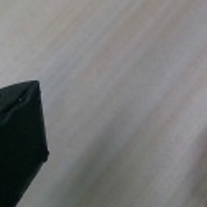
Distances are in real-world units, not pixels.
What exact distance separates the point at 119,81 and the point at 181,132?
2.8cm

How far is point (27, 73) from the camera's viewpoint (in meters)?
0.130

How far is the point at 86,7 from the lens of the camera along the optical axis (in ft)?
0.437

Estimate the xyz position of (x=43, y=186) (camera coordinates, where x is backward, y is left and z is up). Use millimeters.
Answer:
(-121, 18, -26)

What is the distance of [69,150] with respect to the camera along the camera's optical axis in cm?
12.2

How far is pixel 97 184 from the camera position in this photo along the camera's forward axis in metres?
0.119

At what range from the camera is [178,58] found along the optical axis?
12.5 cm

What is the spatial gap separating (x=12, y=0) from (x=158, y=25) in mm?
54

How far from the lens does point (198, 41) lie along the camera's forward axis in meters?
0.125

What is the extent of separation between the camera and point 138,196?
0.382 ft

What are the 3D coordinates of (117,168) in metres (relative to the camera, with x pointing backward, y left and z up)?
(-0.119, -0.005, -0.021)

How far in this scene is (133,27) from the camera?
0.129 m

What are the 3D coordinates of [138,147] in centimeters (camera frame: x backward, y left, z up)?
(-12.0, -1.2, -1.4)

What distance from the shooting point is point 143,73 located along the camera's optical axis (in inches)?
4.92
